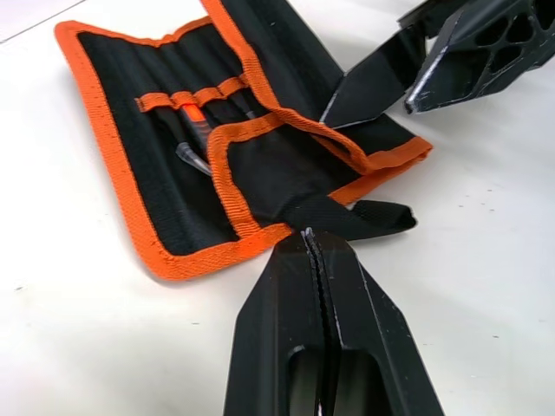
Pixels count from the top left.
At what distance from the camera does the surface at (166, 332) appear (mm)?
I'd say 126 millimetres.
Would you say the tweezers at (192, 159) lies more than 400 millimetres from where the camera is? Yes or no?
No
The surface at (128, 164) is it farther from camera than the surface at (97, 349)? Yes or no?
Yes
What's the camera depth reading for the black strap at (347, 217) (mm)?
It's about 144 millimetres away.
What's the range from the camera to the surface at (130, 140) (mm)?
That's 163 millimetres.
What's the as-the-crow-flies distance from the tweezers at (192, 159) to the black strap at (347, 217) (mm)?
About 78 millimetres apart.
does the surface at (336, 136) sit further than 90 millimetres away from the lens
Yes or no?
Yes
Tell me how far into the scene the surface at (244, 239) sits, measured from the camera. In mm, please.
Estimated at 146 millimetres.
